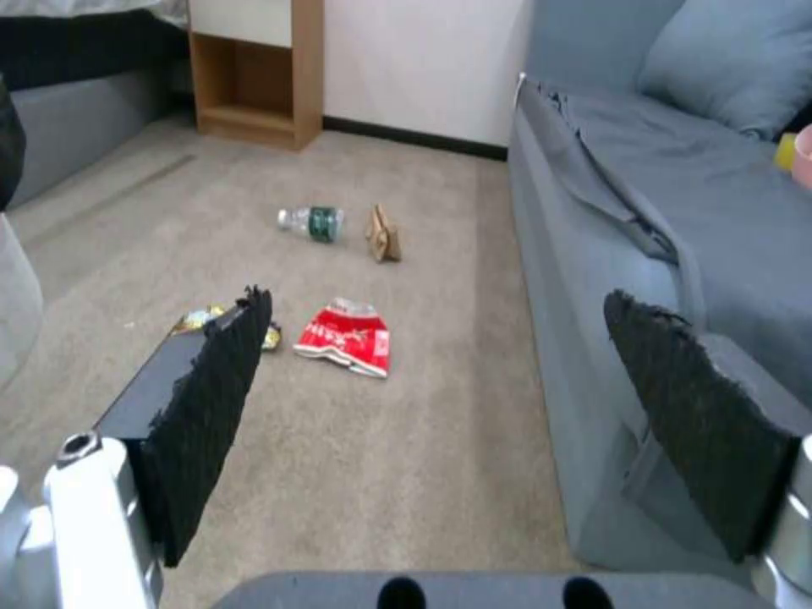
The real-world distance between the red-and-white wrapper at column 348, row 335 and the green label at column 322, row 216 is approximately 35.8 cm.
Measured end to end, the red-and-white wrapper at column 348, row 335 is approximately 15.1 cm.
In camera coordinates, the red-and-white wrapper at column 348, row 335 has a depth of 74.3 cm.
